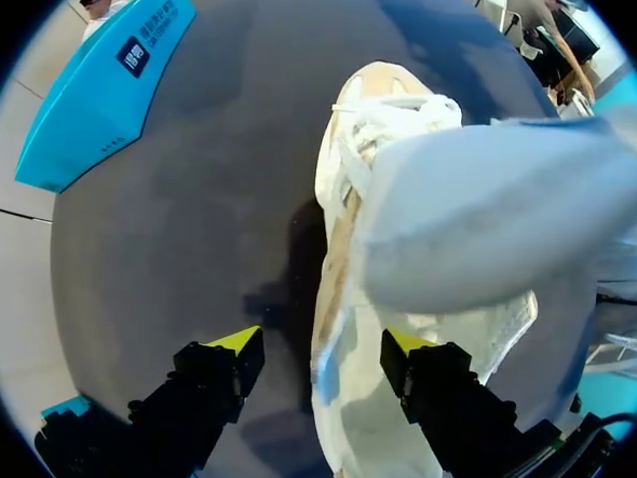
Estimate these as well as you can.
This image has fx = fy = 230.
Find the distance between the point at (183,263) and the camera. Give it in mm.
178
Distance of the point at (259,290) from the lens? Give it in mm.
171
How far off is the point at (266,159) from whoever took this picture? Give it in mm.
183
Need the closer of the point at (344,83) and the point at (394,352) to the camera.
point at (394,352)
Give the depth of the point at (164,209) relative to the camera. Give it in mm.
185
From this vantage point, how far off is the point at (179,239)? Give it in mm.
181
